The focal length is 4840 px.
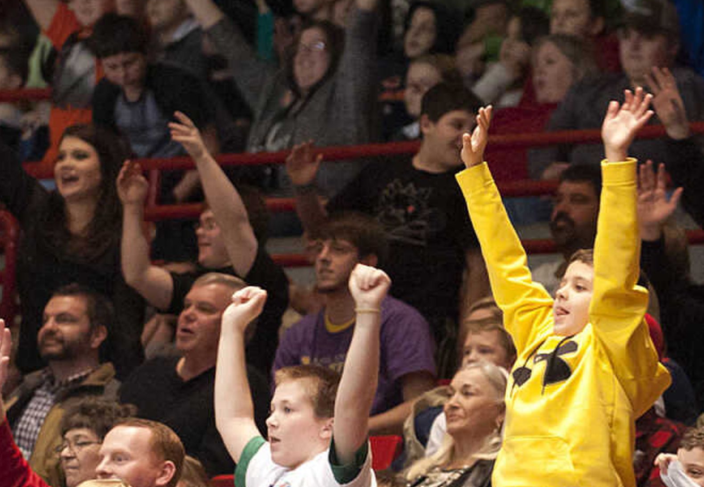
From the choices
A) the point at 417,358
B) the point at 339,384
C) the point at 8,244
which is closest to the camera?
the point at 339,384

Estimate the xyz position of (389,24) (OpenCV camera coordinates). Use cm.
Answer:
(17, -98, 2155)

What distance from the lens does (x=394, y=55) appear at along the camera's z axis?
21.3 m

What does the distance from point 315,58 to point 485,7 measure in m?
1.26

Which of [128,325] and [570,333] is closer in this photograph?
[570,333]

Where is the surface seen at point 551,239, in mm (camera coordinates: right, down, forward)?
(736, -14, 17911)

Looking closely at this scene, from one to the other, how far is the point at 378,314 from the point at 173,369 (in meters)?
4.48

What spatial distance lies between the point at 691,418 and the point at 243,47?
565cm

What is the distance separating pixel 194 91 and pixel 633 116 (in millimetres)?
7202

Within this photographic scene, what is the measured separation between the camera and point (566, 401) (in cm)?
1247

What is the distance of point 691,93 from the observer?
1933 centimetres

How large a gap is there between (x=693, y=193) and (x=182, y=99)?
152 inches

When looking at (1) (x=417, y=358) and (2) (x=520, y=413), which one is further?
(1) (x=417, y=358)

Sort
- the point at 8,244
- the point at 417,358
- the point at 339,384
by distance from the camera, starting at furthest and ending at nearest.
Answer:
1. the point at 8,244
2. the point at 417,358
3. the point at 339,384

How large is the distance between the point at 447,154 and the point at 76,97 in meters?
3.92

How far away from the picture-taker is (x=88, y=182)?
17.8 m

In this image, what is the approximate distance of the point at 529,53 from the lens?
66.2 ft

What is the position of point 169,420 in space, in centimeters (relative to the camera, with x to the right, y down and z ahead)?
(-61, 59, 1613)

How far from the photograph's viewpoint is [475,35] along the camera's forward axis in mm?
20756

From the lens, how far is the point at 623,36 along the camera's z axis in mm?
19502

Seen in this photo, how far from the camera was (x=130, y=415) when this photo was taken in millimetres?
14588

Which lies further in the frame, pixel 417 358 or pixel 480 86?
pixel 480 86

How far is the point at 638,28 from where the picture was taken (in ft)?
63.3
